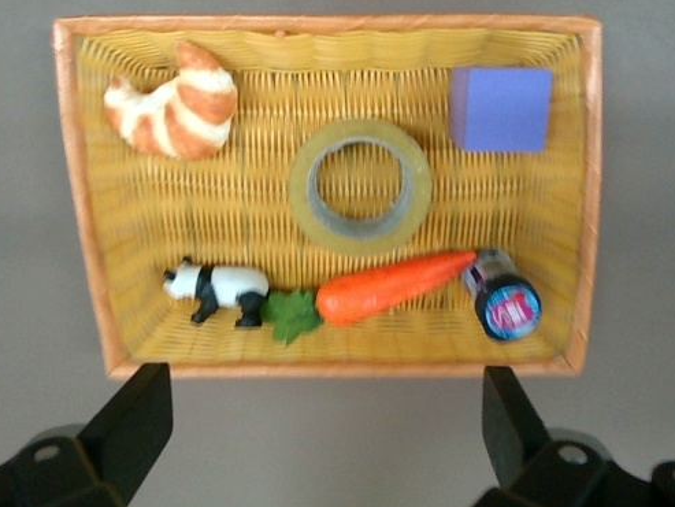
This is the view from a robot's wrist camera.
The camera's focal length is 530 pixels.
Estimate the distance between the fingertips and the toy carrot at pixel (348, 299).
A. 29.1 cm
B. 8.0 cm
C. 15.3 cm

A

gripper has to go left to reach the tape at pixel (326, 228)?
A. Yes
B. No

A

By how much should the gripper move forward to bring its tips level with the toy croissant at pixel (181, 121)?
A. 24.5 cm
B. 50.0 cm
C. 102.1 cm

A

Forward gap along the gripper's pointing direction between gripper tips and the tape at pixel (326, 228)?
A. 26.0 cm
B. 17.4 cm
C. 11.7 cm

A

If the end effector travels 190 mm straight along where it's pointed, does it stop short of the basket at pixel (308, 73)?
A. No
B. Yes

B

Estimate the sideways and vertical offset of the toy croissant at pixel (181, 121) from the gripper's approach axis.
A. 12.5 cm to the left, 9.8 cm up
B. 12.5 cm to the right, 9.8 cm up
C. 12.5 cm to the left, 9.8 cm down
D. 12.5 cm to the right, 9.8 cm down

A

